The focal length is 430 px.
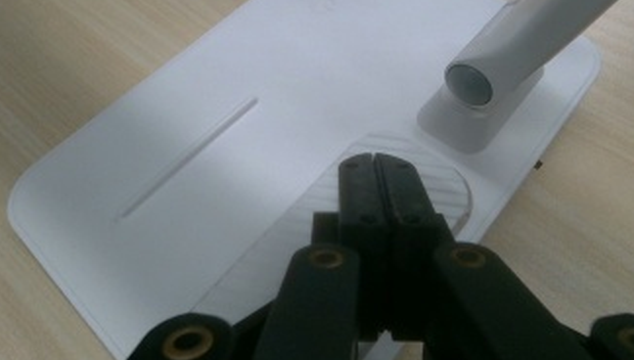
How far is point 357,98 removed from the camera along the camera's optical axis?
14.1 cm

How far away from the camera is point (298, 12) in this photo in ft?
0.531

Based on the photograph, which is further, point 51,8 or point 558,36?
point 51,8

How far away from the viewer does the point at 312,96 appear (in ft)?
0.470

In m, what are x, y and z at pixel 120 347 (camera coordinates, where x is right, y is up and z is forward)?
(-0.050, -0.043, 0.113)

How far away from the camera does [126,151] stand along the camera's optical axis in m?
0.139

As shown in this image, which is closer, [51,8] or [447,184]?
[447,184]

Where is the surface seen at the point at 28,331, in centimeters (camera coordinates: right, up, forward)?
(-8.4, -4.4, 12.8)

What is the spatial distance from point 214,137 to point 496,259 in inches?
3.83

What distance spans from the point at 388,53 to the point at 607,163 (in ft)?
0.274

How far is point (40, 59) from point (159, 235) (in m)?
0.108

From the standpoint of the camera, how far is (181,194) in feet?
0.427

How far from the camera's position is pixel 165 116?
0.474 feet

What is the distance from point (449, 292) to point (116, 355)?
0.304 feet

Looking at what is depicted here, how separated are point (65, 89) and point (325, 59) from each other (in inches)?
4.07

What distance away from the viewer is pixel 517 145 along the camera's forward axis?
126 millimetres

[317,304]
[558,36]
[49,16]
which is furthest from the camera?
[49,16]

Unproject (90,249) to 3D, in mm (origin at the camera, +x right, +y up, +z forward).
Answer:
(-64, -20, 124)

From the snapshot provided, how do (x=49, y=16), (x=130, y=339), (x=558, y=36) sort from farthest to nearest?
(x=49, y=16), (x=130, y=339), (x=558, y=36)

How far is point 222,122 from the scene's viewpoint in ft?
0.464

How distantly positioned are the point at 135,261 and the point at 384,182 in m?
0.075

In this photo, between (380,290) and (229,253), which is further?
(229,253)

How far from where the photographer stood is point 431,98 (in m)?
0.138
